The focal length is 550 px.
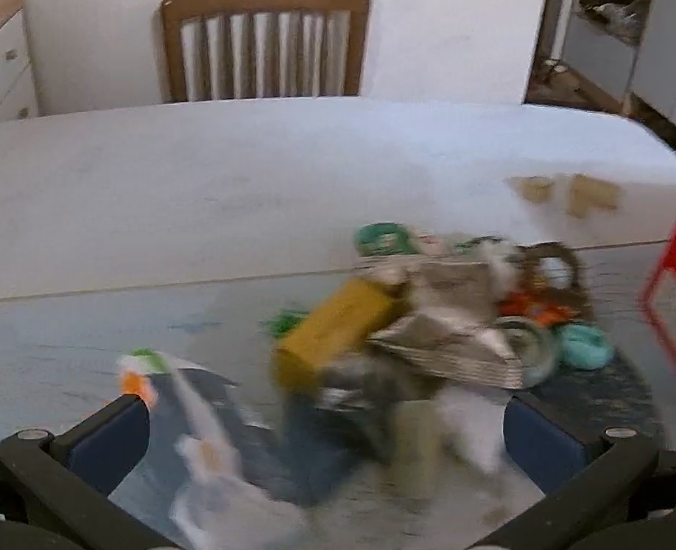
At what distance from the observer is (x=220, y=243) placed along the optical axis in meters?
0.416

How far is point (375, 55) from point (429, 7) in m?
0.182

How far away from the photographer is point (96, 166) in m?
0.488

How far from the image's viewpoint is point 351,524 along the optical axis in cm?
25.8

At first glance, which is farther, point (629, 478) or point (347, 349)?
point (347, 349)

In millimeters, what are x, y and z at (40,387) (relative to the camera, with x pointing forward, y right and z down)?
(300, -184, 70)

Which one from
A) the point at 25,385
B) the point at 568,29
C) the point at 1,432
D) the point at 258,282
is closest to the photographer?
the point at 1,432

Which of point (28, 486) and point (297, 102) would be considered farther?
point (297, 102)

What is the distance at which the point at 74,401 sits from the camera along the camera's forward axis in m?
0.296

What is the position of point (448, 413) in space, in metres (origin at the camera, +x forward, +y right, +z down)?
(0.291, 0.060, 0.076)

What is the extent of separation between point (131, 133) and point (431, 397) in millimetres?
418

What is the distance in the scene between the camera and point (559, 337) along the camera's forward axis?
1.127 feet

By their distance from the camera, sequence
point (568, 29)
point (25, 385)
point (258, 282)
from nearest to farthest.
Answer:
point (25, 385) → point (258, 282) → point (568, 29)

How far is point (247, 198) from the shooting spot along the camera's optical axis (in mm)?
461

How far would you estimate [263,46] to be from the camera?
1165mm

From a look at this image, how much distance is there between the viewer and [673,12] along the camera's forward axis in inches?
77.17

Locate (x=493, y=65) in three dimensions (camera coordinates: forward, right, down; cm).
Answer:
(135.4, 41.5, -55.6)

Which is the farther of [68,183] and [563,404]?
[68,183]

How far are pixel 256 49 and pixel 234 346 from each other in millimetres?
992

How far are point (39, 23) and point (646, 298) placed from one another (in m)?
1.245

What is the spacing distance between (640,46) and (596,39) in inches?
14.07

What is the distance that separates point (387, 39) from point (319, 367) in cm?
114.7

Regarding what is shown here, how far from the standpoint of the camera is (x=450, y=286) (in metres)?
0.319
